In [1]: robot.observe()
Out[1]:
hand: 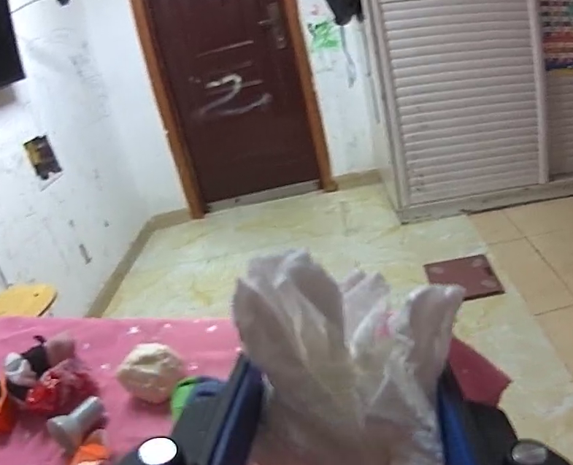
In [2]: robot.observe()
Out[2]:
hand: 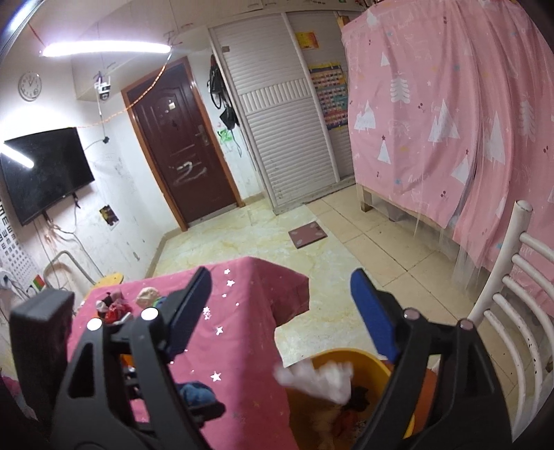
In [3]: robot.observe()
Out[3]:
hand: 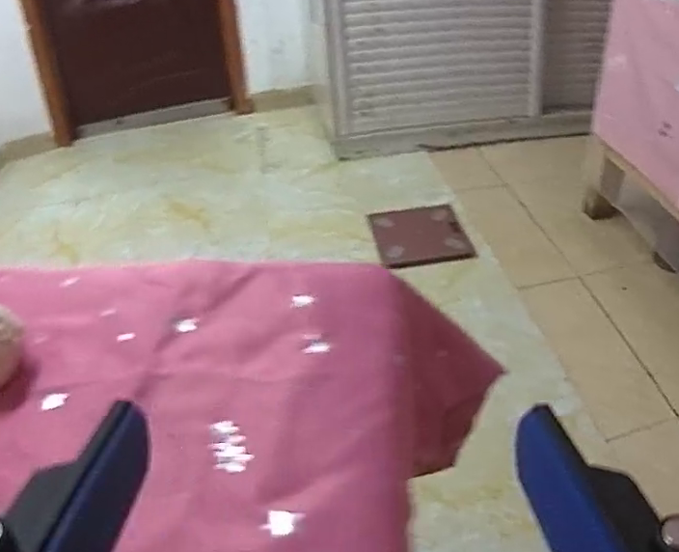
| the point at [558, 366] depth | 1.25 metres. |
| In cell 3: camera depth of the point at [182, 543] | 0.20 metres. |
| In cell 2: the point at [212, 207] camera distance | 2.66 metres. |
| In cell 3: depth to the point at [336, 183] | 1.95 metres. |
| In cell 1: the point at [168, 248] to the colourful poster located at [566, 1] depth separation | 0.92 metres. |
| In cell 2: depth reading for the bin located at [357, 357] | 0.27 metres. |
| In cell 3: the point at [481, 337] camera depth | 1.34 metres. |
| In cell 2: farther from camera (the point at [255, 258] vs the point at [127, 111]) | The point at [127, 111]. |
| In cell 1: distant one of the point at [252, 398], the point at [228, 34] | The point at [228, 34]. |
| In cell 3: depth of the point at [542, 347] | 1.30 metres. |
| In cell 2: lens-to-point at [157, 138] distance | 2.15 metres. |
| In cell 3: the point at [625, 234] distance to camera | 1.61 metres. |
